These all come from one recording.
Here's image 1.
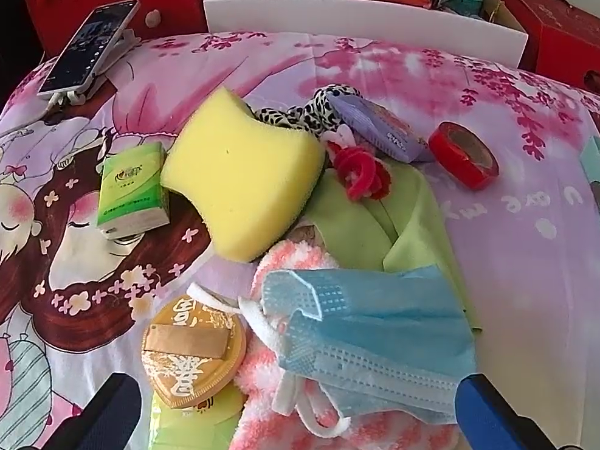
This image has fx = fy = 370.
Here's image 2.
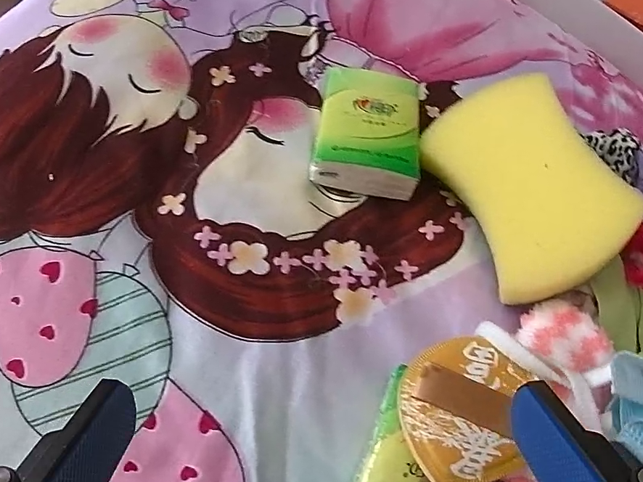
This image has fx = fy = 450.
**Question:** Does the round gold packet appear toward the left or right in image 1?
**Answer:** Left

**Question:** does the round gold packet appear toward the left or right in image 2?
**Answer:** Right

